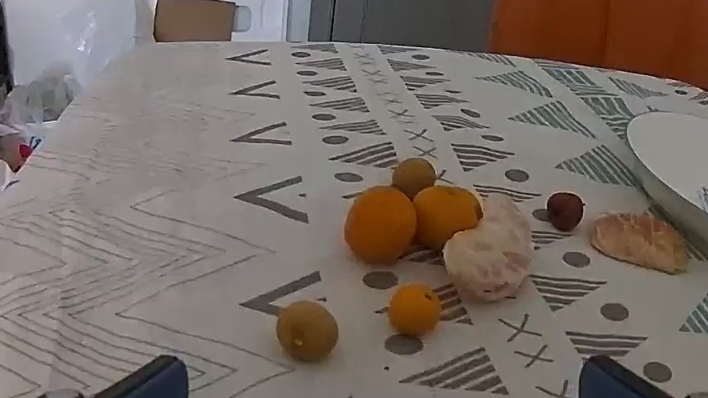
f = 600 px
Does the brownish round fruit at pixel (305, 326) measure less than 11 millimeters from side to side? no
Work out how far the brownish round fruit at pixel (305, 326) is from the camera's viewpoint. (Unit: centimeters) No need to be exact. The brownish round fruit at pixel (305, 326) sits about 25 centimeters away.
